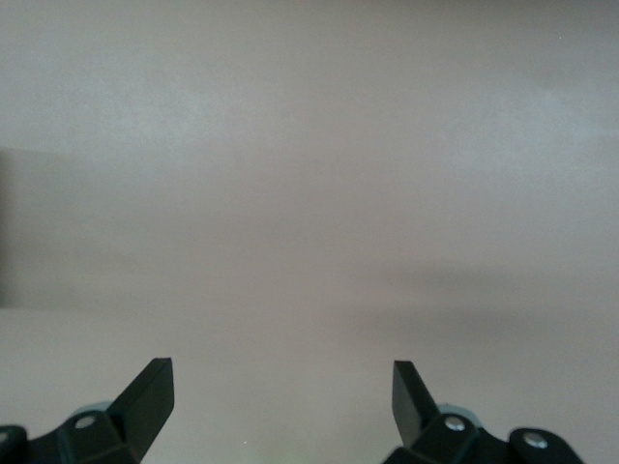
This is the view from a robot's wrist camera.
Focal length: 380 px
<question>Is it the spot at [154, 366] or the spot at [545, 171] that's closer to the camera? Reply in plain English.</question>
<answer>The spot at [154, 366] is nearer the lens.</answer>
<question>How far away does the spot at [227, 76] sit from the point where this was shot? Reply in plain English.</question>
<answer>Roughly 54.5 cm from the viewpoint.</answer>
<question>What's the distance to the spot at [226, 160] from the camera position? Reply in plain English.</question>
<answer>It's 56.4 cm away.</answer>
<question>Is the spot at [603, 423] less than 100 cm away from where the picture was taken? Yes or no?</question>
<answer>yes</answer>
